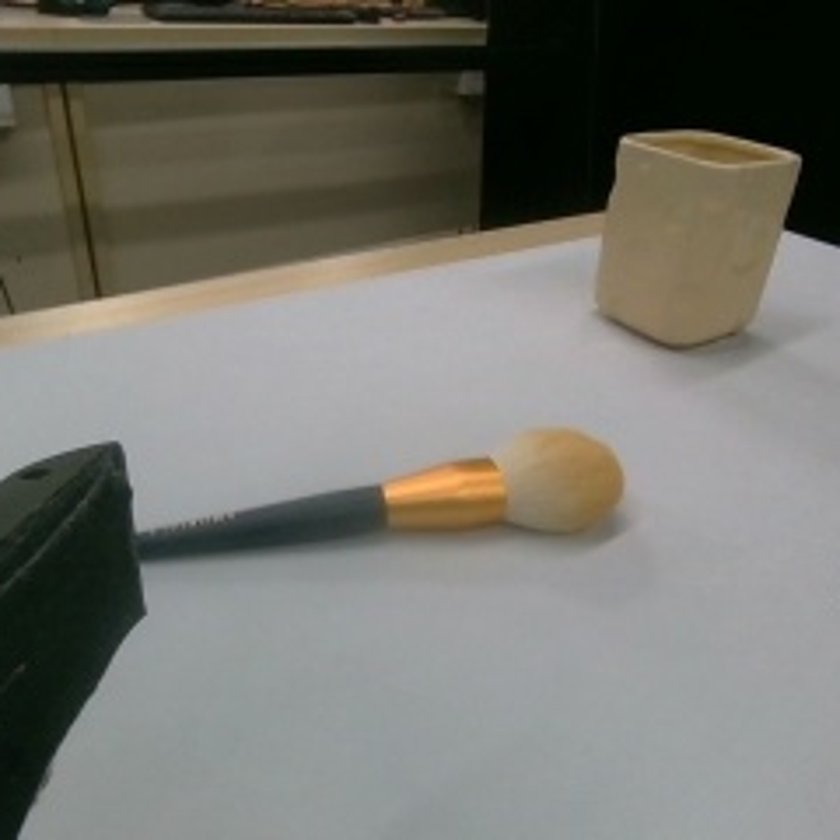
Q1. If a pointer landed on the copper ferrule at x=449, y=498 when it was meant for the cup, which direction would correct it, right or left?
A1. Right.

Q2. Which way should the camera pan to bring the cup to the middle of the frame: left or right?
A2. Right.

